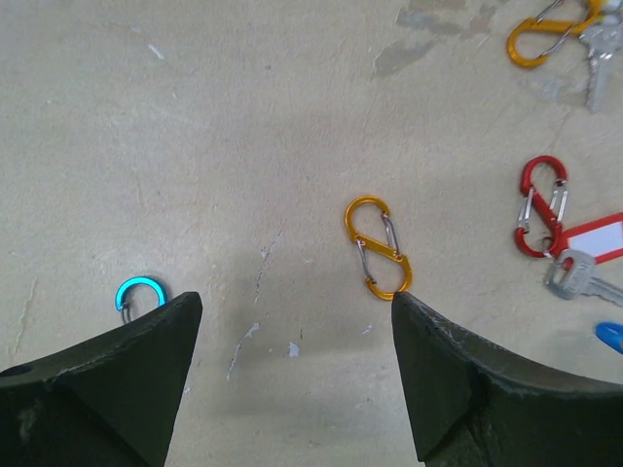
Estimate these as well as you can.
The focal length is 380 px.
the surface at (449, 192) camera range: 0.19 m
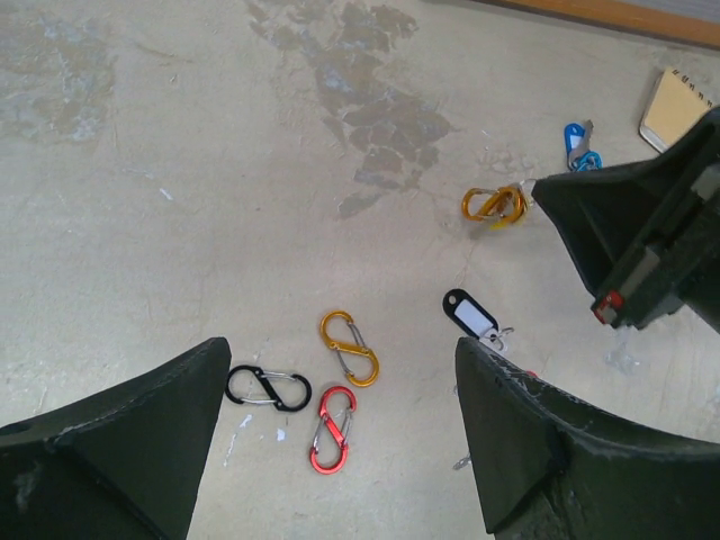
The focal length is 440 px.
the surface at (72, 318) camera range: 0.23 m
